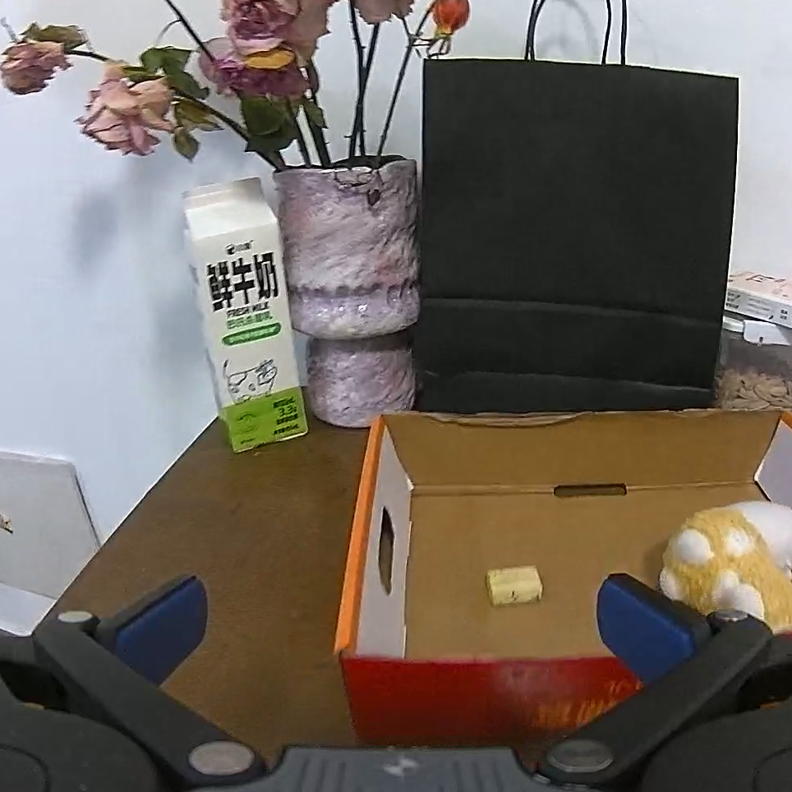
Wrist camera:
Ignoring horizontal offset, is the cardboard box at (581,498) down or up from the mottled purple vase at (348,223) in the frame?
down
Which horizontal direction does the small yellowish block at (508,583) take toward the mottled purple vase at (348,223) in this image, right or left?
left
If the robot picked up the milk carton at (234,242), would it need to carry it left or right to reach the small yellowish block at (508,583)?
right
